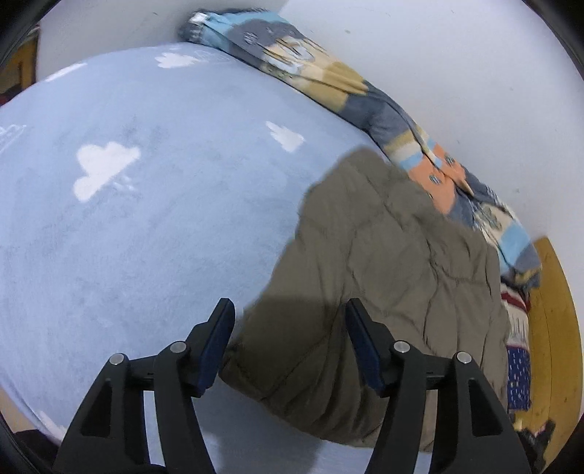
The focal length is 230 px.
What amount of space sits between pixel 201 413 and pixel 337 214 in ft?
0.644

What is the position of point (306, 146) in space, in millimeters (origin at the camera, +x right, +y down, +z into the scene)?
(28, -176, 378)

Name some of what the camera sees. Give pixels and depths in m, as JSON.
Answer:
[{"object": "patterned blanket", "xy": [329, 77], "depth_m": 0.480}, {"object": "bed", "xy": [146, 219], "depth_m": 0.183}, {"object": "olive quilted jacket", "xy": [383, 277], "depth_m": 0.163}]

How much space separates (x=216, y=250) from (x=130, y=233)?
0.285 ft

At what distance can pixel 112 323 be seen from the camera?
12.8 cm

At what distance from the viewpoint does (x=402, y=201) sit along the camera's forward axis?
206mm

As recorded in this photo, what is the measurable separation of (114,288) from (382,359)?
0.635 ft

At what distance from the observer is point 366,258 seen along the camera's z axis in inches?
6.50

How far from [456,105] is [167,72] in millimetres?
1081

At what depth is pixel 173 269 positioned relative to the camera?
0.176 metres

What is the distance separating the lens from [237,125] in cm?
31.7

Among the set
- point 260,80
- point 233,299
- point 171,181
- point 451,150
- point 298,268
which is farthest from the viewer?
point 451,150

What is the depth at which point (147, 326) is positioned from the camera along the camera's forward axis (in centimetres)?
14.3

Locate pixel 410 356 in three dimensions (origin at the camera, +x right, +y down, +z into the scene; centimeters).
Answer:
(4.2, 4.0, 6.4)

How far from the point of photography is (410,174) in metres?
0.535

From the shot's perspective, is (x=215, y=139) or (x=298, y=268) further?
(x=215, y=139)

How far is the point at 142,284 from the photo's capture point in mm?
156

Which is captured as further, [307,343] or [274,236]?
[274,236]
